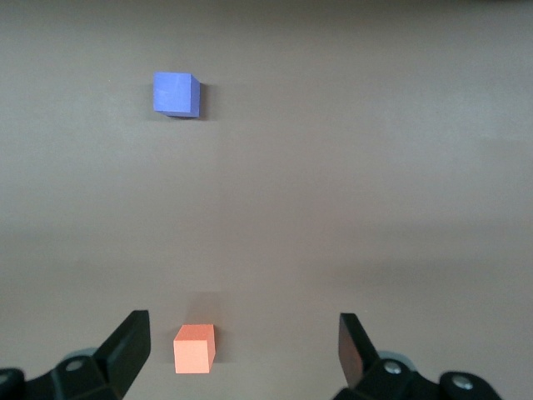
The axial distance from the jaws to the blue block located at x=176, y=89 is 37 cm.
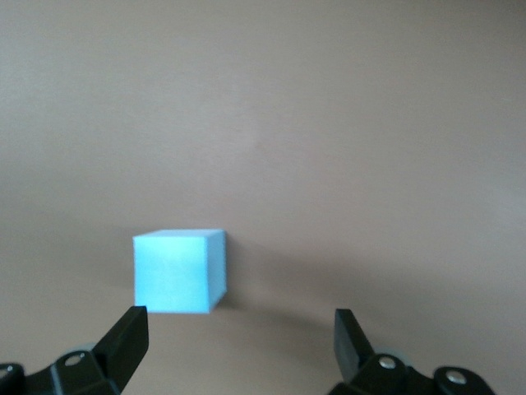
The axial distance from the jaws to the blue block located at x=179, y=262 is 8 cm.
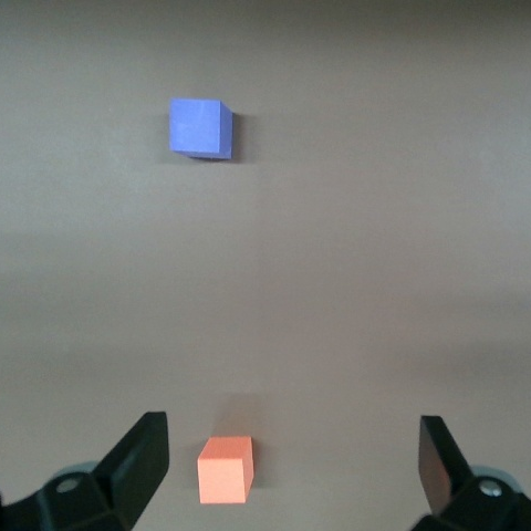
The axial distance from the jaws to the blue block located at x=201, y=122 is 36 cm.
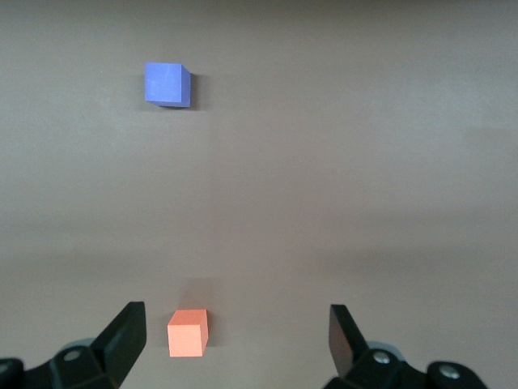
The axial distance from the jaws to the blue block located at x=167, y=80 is 36 cm.
